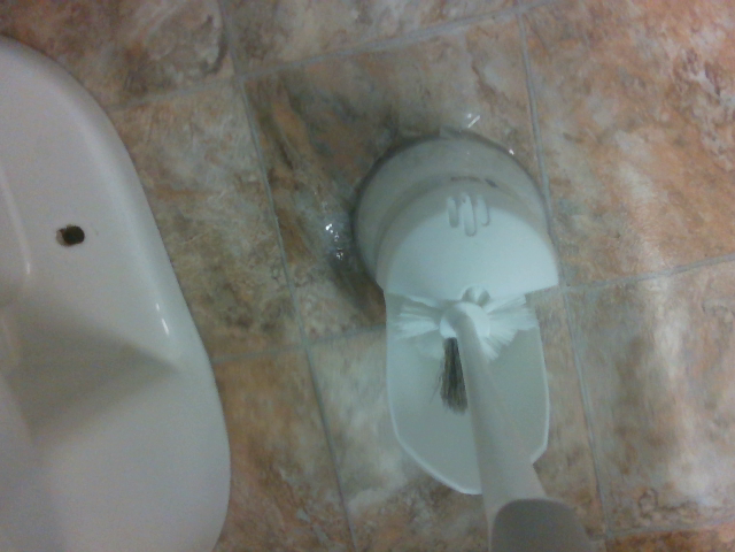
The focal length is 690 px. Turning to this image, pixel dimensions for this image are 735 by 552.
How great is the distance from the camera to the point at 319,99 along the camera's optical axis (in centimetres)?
46.0

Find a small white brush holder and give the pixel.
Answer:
[458,230]

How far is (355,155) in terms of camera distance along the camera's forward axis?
46.8 centimetres

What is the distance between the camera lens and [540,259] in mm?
330

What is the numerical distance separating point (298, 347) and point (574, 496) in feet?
0.779

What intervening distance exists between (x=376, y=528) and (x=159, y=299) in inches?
9.60

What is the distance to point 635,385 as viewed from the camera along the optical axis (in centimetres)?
50.4

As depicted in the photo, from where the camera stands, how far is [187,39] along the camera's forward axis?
0.453 meters

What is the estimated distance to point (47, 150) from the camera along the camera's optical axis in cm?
44.4

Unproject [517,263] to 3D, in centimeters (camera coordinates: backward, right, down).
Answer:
(-32.6, 7.0, -0.2)

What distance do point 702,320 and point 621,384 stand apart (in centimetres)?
7.1

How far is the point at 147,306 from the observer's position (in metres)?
0.470

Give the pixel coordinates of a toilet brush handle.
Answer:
(487, 404)

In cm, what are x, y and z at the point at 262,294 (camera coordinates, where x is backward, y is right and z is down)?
(-49.4, -7.5, 2.0)

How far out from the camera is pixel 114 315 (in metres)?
0.470

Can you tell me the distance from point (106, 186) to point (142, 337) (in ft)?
0.335
